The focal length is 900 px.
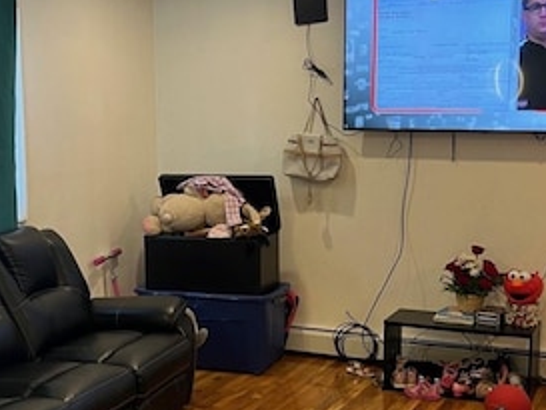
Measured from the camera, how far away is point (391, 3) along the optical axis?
196 inches

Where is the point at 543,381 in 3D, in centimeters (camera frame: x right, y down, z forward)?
(151, 99, 504)

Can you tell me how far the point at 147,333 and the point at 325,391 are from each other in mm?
1123

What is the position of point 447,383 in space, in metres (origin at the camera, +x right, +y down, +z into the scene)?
(0.92, 0.95, 4.77)

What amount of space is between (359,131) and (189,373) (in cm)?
181

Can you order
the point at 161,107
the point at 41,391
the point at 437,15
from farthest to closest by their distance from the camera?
the point at 161,107 → the point at 437,15 → the point at 41,391

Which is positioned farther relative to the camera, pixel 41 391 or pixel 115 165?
pixel 115 165

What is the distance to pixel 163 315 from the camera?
14.2 feet

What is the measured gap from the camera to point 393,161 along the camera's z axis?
5.25 metres

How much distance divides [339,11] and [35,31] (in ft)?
5.60

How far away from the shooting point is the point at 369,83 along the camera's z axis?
511cm

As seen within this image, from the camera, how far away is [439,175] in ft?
16.9

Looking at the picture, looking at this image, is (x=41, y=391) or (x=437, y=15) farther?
(x=437, y=15)

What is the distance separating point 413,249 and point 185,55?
1.88 meters

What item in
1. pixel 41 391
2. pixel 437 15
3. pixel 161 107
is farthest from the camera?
pixel 161 107

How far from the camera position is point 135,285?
18.5 feet

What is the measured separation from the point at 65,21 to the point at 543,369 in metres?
3.28

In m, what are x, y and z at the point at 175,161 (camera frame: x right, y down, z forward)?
(-0.64, -0.28, 5.83)

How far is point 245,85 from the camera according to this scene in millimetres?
5566

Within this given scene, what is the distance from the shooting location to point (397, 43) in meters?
5.00

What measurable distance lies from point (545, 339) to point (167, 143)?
2.61 m

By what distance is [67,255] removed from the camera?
449 cm
